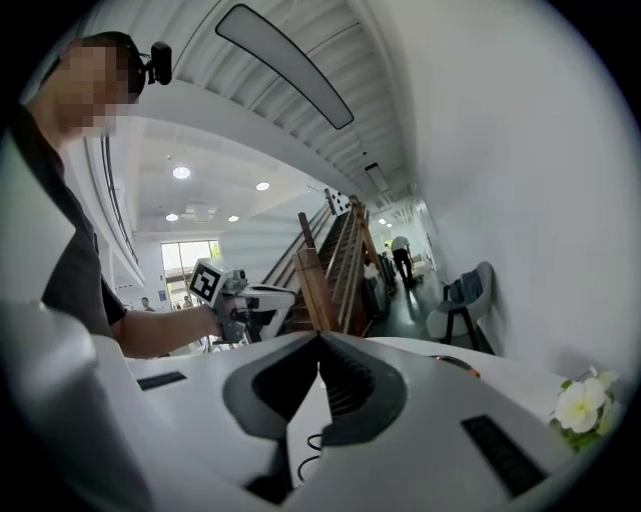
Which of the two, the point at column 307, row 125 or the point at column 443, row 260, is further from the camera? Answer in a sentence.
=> In this photo, of the point at column 307, row 125 and the point at column 443, row 260, the more distant one is the point at column 443, row 260.
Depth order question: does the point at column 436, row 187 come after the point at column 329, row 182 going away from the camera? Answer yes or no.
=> No.
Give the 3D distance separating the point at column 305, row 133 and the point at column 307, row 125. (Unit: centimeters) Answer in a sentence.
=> The straight-line distance between the point at column 305, row 133 and the point at column 307, row 125 is 11cm.
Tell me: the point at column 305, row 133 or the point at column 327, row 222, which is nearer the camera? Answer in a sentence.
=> Comparing the point at column 305, row 133 and the point at column 327, row 222, the smaller distance from the camera belongs to the point at column 305, row 133.
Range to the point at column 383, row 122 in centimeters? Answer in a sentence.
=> In camera coordinates, the point at column 383, row 122 has a depth of 150cm.
